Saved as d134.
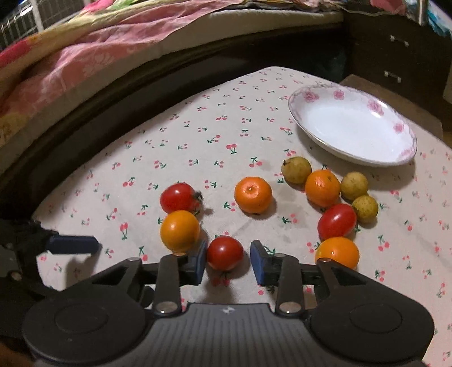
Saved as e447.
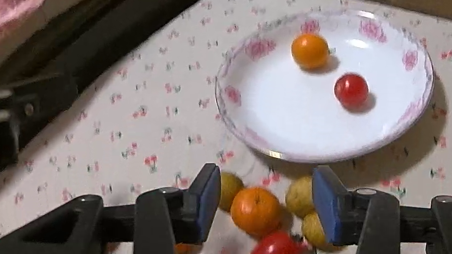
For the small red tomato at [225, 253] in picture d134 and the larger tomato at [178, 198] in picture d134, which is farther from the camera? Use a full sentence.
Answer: Out of the small red tomato at [225, 253] in picture d134 and the larger tomato at [178, 198] in picture d134, the one further from the camera is the larger tomato.
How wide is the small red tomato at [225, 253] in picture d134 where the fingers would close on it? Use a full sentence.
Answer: The breadth of the small red tomato at [225, 253] in picture d134 is about 24 mm.
